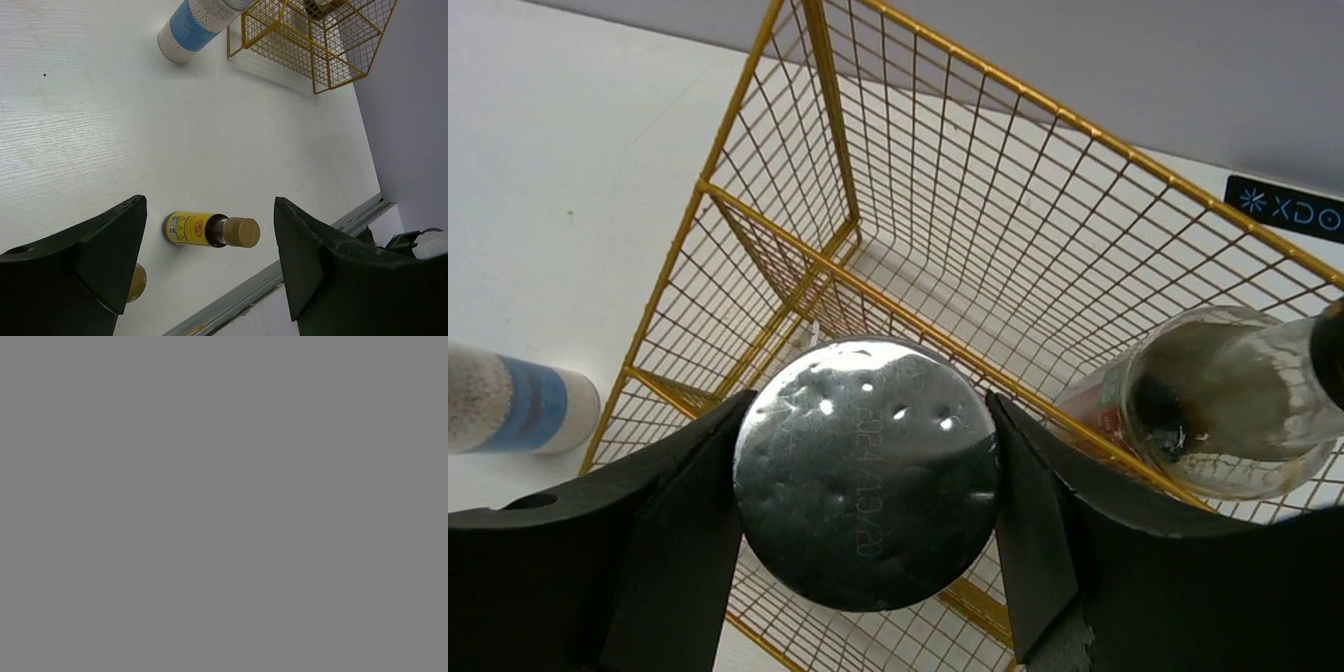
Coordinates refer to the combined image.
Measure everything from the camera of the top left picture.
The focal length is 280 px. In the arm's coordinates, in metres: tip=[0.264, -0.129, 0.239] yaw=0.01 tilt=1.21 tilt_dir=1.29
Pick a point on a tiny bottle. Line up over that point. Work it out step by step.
Tiny bottle: at (210, 231)
Where the gripper would land: (101, 219)
Offset right in the picture ~ 0.085 m
Offset up in the picture ~ -0.014 m
Picture right, in the arm's axes = (cos(yaw), sin(yaw)) = (cos(0.01), sin(0.01)) = (1.000, 0.010)
Picture up, in the arm's axes = (-sin(yaw), cos(yaw)) = (-0.010, 1.000)
Move = offset right * picture right + offset up * picture up = 0.085 * (1.000, 0.010) + (-0.014) * (-0.010, 1.000) = (0.085, -0.013) m
New position = tip + move = (0.264, -0.129) + (0.085, -0.013) = (0.349, -0.142) m
Length of the move = sqrt(0.085**2 + (-0.013)**2) = 0.086 m
Lined up already (within 0.02 m)? 0.086 >= 0.02, so no
